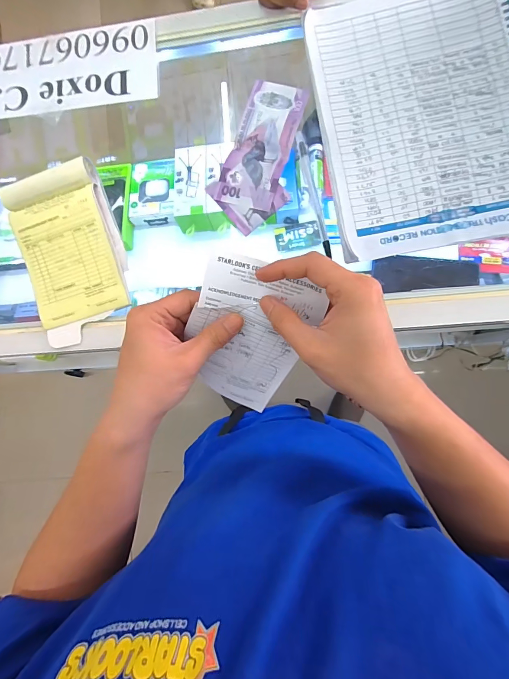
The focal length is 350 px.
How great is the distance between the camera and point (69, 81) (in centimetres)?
42.0

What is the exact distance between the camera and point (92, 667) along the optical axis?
0.182 meters

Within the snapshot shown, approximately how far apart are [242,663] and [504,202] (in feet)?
1.423

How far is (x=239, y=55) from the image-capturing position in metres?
0.621

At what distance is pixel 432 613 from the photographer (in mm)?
188

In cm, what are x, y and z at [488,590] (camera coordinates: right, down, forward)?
(14.0, 14.9, 21.3)

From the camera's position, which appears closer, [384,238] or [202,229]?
[384,238]

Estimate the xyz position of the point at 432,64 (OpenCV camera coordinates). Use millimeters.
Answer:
(193, -300, 371)

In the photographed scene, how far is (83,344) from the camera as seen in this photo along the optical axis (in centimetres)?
39.8

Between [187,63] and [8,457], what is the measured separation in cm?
181.4

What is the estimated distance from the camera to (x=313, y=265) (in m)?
0.252

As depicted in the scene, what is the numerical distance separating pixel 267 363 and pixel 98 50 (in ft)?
1.464

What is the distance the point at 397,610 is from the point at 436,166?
0.386 m

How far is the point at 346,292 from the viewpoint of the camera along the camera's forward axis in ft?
0.798

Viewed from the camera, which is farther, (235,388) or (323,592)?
(235,388)

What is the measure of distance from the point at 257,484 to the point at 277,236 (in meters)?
0.458

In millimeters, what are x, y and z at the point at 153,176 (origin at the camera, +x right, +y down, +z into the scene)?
(-201, -325, 675)

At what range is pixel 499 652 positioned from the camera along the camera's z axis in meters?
0.172

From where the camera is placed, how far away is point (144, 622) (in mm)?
197

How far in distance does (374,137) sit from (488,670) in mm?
424

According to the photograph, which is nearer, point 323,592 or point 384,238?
point 323,592

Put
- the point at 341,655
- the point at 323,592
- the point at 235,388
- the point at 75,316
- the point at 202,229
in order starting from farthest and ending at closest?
the point at 202,229
the point at 75,316
the point at 235,388
the point at 323,592
the point at 341,655

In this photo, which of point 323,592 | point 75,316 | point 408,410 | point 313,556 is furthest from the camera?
point 75,316
